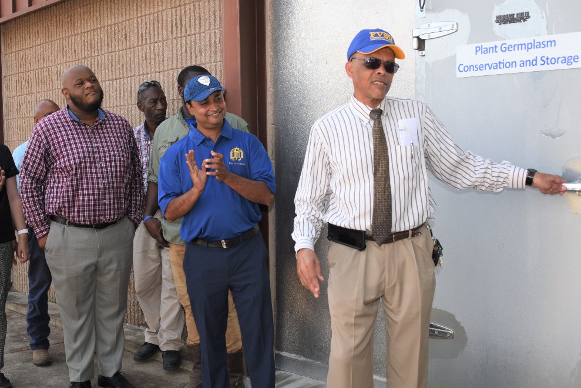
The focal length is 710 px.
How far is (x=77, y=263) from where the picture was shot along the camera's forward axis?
4.74m

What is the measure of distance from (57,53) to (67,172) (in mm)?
3026

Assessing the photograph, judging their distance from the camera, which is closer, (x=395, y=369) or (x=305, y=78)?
(x=395, y=369)

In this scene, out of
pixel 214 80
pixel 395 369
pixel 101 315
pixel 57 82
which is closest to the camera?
pixel 395 369

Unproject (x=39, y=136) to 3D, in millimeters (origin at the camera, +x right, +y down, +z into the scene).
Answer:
(-1684, -383, 4747)

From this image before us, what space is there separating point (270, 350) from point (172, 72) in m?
2.66

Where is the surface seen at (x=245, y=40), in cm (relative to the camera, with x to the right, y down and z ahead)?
(-32, -109, 512)

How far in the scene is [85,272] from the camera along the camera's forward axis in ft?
15.6

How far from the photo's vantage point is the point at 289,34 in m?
5.08

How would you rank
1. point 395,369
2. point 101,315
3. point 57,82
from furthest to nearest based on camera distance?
point 57,82 > point 101,315 > point 395,369

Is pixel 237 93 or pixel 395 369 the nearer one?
pixel 395 369

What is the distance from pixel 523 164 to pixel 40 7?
214 inches

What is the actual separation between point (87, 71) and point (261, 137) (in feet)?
4.25

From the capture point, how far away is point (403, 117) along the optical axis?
3550 mm

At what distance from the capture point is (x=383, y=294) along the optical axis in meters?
3.49

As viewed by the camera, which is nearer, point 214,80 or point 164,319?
point 214,80

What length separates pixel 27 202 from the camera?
4.78 m

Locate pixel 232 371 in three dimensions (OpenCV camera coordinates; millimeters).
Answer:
(-402, 1240, 4899)

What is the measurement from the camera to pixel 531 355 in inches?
146

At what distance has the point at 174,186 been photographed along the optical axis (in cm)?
428

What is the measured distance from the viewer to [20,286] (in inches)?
321

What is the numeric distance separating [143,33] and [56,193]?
2020mm

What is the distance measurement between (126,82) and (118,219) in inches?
77.2
